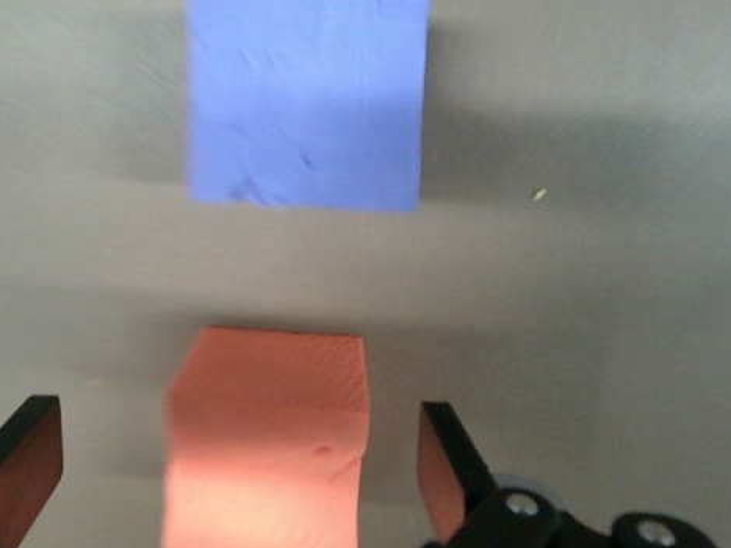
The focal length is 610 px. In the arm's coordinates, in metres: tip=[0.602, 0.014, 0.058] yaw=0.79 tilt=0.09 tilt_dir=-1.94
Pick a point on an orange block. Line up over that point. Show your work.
Orange block: at (266, 451)
Where the gripper would land: (252, 397)
Offset right in the image ≈ 0.005 m
Offset up in the image ≈ -0.013 m
Image right, in the arm's axes = (cos(yaw), sin(yaw)) = (cos(0.79), sin(0.79)) = (0.704, 0.710)
Image up, in the arm's axes = (-sin(yaw), cos(yaw)) = (-0.710, 0.704)
Move = offset right * image right + offset up * image up = 0.005 * (0.704, 0.710) + (-0.013) * (-0.710, 0.704) = (0.013, -0.006) m
Target = tip + move = (0.602, 0.014) + (0.013, -0.006) = (0.615, 0.008) m
Distance to move = sqrt(0.013^2 + (-0.006)^2) = 0.014 m
Lined up before moving (within 0.02 m)? 0.014 < 0.02, so yes
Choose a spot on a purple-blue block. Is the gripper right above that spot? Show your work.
Purple-blue block: at (306, 90)
Where the gripper would land: (252, 397)
Offset right in the image ≈ 0.018 m
Offset up in the image ≈ 0.093 m
Image right, in the arm's axes = (cos(yaw), sin(yaw)) = (cos(0.79), sin(0.79)) = (0.704, 0.710)
Image up, in the arm's axes = (-sin(yaw), cos(yaw)) = (-0.710, 0.704)
Move = offset right * image right + offset up * image up = 0.018 * (0.704, 0.710) + 0.093 * (-0.710, 0.704) = (-0.053, 0.078) m
Target = tip + move = (0.602, 0.014) + (-0.053, 0.078) = (0.549, 0.092) m
Distance to move = sqrt((-0.053)^2 + 0.078^2) = 0.094 m
Lined up (within 0.02 m)? 0.094 >= 0.02, so no
